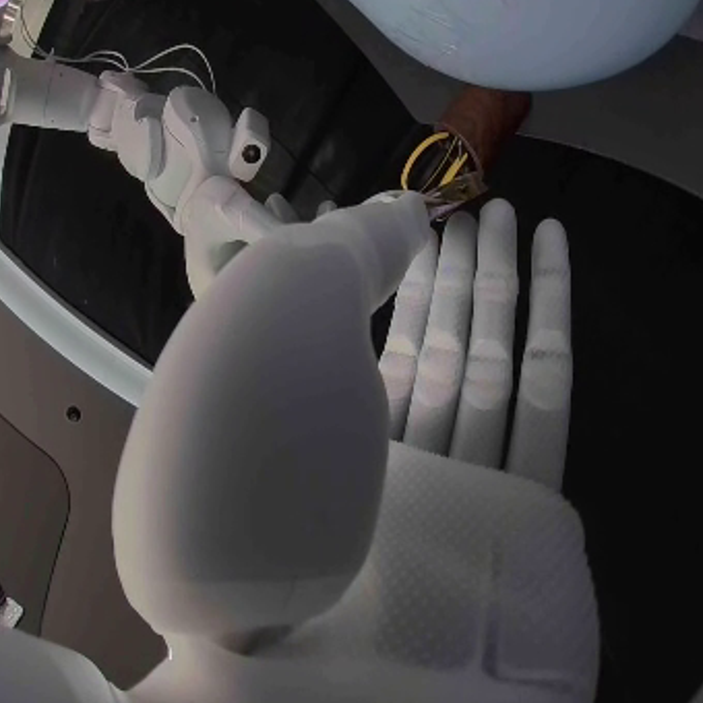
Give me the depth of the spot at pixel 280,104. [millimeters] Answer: 872 millimeters.
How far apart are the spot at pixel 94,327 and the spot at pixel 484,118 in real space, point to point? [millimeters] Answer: 1720 millimeters.
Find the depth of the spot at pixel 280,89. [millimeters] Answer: 843 millimeters.
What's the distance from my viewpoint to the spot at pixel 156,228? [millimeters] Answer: 962 millimeters.
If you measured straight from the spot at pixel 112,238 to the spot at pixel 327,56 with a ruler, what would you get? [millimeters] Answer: 1100 millimeters.
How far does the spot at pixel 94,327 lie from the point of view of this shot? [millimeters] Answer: 1090 millimeters.
